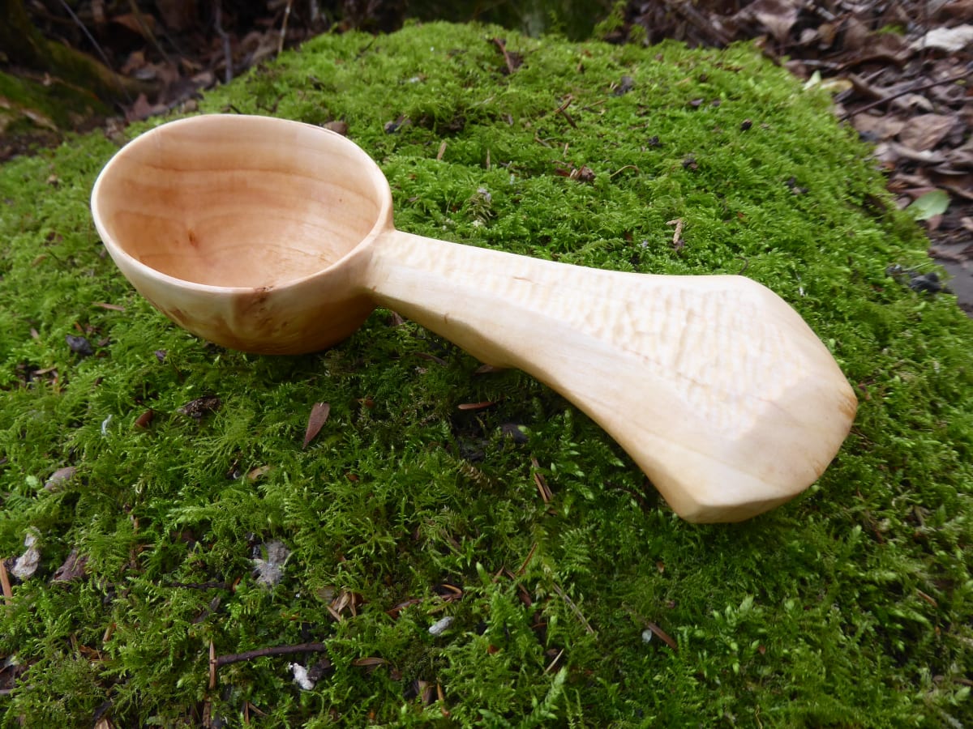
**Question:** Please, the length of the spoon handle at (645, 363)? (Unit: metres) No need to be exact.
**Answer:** 0.09 meters

